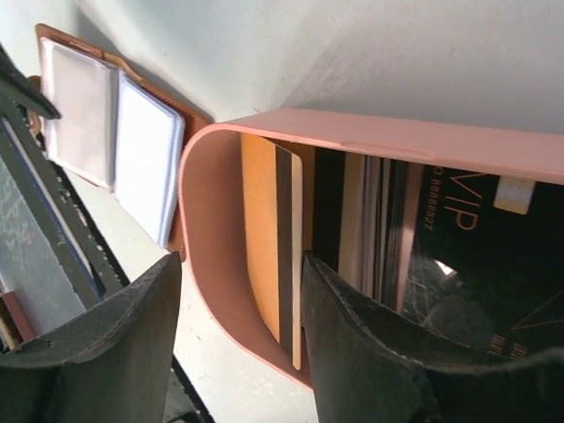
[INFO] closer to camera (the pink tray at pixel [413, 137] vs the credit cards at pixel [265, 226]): the pink tray
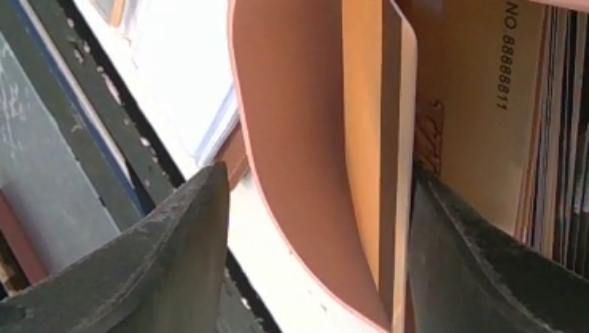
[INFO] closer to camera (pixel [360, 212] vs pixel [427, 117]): pixel [427, 117]
